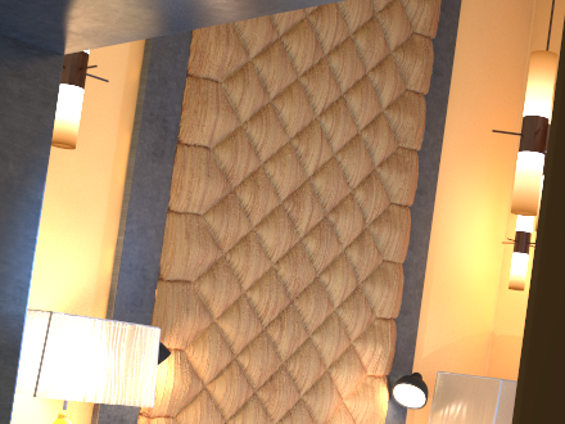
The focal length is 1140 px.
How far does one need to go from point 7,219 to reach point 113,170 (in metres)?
1.72

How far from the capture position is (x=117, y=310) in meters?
4.70

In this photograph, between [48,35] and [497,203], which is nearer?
[48,35]

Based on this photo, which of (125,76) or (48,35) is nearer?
(48,35)

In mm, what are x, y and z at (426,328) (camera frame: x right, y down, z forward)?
(778, 624, 6079)

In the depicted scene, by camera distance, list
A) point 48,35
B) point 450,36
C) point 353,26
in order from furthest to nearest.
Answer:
point 450,36
point 353,26
point 48,35

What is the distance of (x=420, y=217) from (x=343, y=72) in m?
0.92

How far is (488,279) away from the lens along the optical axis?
21.1 feet

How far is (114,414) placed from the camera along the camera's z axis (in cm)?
468

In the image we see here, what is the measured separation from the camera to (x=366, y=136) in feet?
18.6

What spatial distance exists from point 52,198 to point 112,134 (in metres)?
0.39

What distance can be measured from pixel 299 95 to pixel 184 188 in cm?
79

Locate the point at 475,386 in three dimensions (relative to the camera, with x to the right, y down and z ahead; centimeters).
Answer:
(97, 87, 562)

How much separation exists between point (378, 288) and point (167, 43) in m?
1.65

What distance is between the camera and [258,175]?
5.18 metres

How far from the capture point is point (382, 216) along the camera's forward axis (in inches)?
226

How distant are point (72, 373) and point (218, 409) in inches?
47.9

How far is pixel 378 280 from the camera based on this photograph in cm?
569

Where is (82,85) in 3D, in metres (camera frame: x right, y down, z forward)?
(-0.66, -0.41, 3.86)

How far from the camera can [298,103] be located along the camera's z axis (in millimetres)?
5325

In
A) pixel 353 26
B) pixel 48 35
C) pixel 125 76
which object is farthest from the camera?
pixel 353 26

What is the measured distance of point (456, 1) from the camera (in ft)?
20.2

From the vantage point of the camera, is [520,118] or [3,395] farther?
[520,118]
